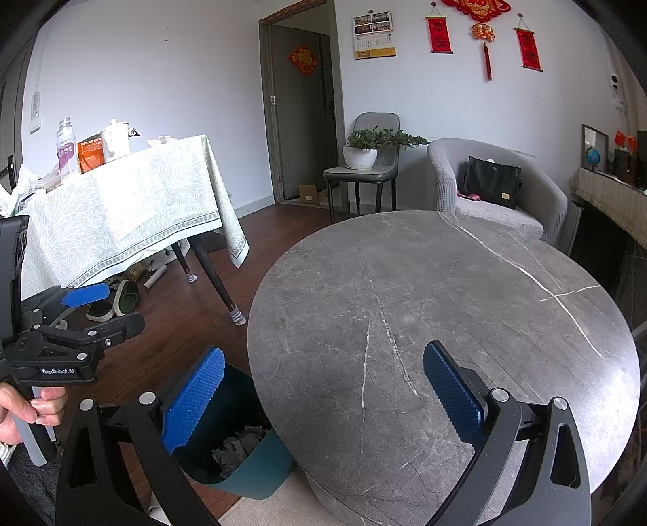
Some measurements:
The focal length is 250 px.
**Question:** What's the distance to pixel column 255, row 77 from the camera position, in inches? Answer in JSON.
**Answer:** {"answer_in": 69.1}

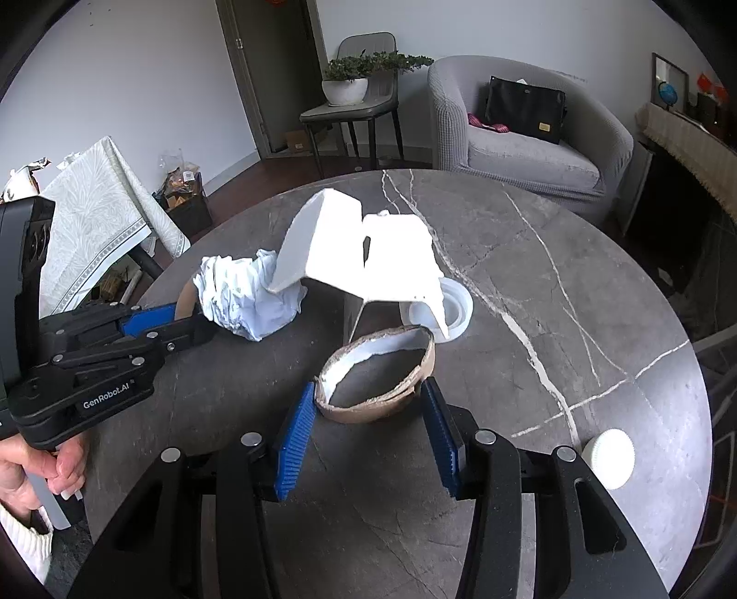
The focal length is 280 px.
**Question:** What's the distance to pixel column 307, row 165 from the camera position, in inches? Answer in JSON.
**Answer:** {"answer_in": 67.4}

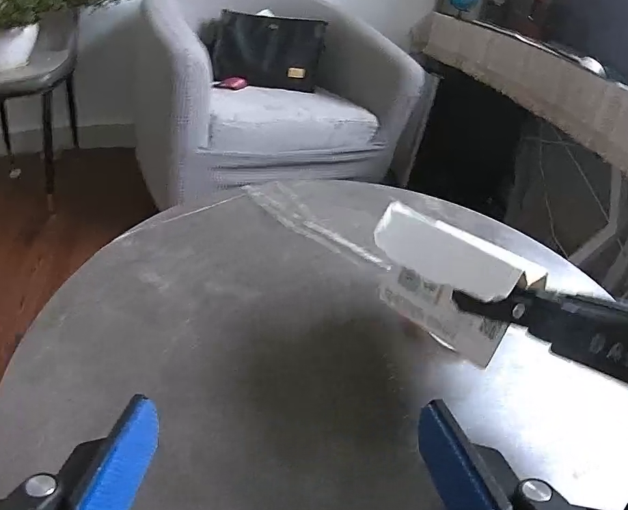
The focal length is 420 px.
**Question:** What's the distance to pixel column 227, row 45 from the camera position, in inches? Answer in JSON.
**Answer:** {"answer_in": 43.5}

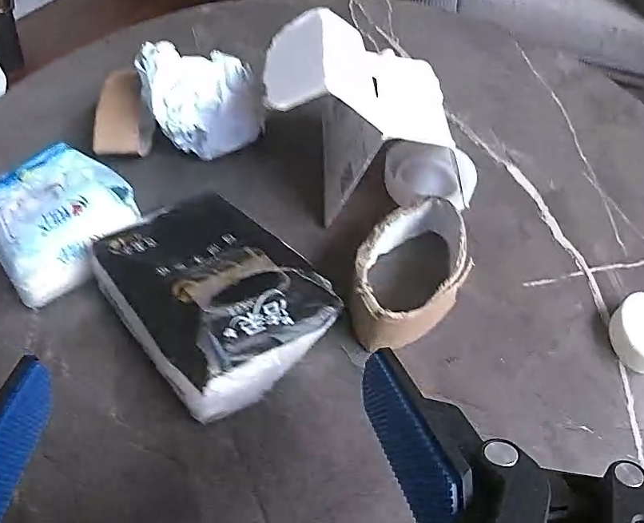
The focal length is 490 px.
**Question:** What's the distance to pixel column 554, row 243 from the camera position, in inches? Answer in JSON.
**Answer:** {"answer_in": 7.6}

